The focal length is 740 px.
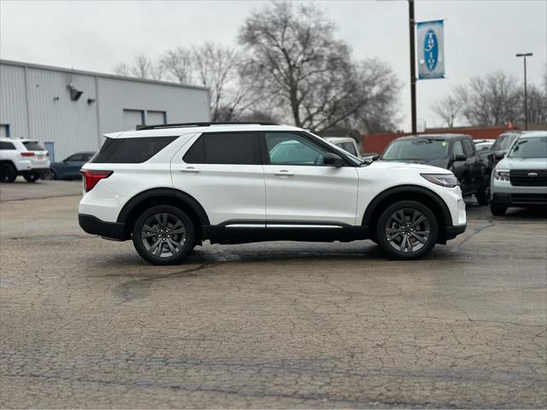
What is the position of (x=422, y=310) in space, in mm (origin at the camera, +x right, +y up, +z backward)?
(1400, -991, -6969)

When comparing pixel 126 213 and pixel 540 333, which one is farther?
pixel 126 213

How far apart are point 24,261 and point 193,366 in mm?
5435

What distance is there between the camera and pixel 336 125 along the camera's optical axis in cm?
6775

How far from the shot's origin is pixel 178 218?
9.40m

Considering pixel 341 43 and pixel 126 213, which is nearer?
pixel 126 213

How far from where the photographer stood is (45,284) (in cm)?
837

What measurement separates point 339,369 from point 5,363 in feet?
7.99

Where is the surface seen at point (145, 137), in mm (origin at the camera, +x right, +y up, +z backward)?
(-1649, 877, -9586)

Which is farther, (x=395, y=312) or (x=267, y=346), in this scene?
(x=395, y=312)

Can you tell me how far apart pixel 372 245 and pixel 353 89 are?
182 feet

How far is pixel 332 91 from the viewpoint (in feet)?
216

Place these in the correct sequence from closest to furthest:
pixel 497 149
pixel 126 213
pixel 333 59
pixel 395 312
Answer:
pixel 395 312 → pixel 126 213 → pixel 497 149 → pixel 333 59

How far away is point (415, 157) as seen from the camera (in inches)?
622

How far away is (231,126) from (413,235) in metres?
2.75

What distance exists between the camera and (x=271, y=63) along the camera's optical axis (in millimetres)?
65875

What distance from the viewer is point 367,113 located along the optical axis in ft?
219

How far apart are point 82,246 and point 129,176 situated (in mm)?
2584

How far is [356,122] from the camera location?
222ft

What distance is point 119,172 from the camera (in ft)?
30.9

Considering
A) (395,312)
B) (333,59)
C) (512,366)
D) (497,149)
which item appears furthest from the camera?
(333,59)

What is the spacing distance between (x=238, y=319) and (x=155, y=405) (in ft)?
7.12

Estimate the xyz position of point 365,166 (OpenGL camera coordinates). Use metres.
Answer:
(1.19, 0.49, -9.58)
